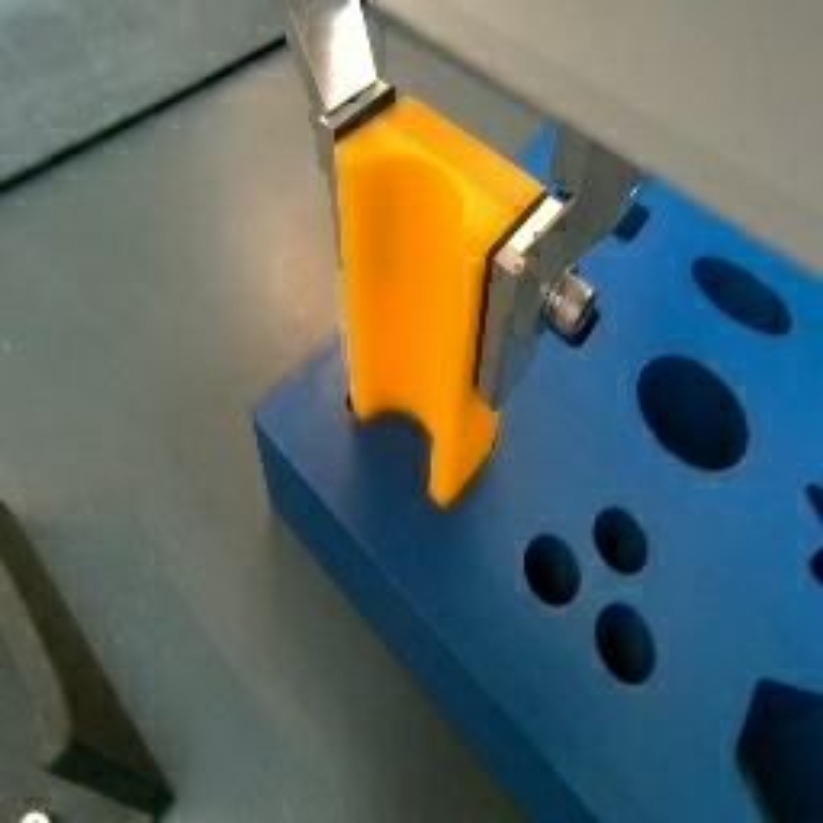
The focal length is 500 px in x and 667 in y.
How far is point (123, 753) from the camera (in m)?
0.146
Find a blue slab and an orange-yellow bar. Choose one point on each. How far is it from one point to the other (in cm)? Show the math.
Blue slab: at (728, 596), depth: about 16.0 cm
Orange-yellow bar: at (425, 204), depth: about 13.0 cm
Difference across the image: about 13.1 cm
Depth difference = 16.0 - 13.0 = 3.0 cm
Straight-line distance = sqrt(difference across the image^2 + depth difference^2) = sqrt(13.1^2 + 3.0^2) = 13.4 cm
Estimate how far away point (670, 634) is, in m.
0.153
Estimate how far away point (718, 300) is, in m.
0.251
